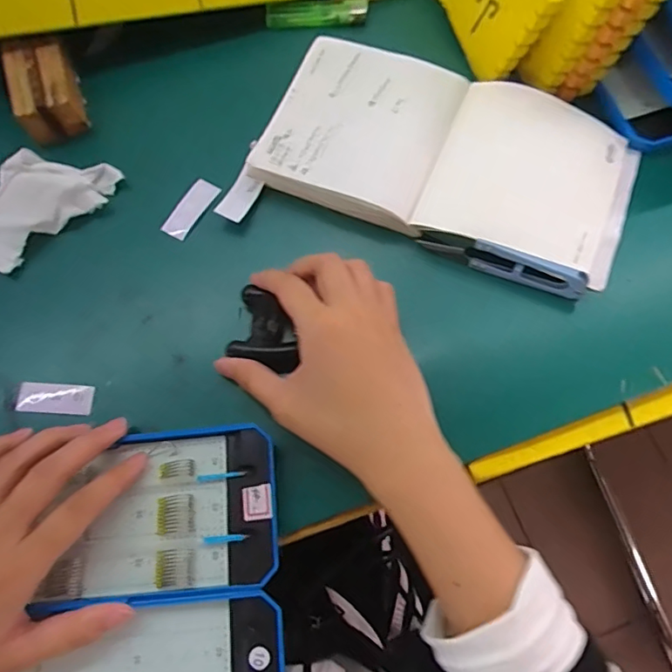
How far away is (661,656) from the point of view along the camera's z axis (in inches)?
35.42

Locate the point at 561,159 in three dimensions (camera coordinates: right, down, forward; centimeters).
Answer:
(15.1, -11.7, 36.4)

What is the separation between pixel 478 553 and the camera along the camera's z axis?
262mm

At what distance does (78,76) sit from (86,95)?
14 mm

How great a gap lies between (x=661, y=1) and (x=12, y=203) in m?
0.44

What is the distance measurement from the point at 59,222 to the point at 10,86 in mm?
91

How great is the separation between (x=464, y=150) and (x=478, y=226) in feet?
0.19

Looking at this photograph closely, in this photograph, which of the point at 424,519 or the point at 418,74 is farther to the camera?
the point at 418,74

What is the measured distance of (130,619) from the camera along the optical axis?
27.7 centimetres

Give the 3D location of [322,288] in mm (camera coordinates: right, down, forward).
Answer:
(-8, -27, 308)

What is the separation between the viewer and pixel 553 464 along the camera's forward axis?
3.292ft

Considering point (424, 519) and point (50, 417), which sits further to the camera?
point (50, 417)

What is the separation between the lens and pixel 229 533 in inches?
11.48

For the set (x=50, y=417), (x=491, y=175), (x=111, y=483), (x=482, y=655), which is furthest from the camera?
(x=491, y=175)

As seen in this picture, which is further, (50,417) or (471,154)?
(471,154)

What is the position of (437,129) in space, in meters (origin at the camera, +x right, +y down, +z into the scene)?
(0.069, -0.140, 0.371)

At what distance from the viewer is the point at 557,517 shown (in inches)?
39.06

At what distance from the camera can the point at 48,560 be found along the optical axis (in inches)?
10.45

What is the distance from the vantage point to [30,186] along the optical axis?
0.38 metres

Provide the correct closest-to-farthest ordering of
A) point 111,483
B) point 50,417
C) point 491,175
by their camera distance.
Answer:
1. point 111,483
2. point 50,417
3. point 491,175

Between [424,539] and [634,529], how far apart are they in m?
0.94

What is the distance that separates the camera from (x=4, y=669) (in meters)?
0.26

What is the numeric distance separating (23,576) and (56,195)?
9.50 inches
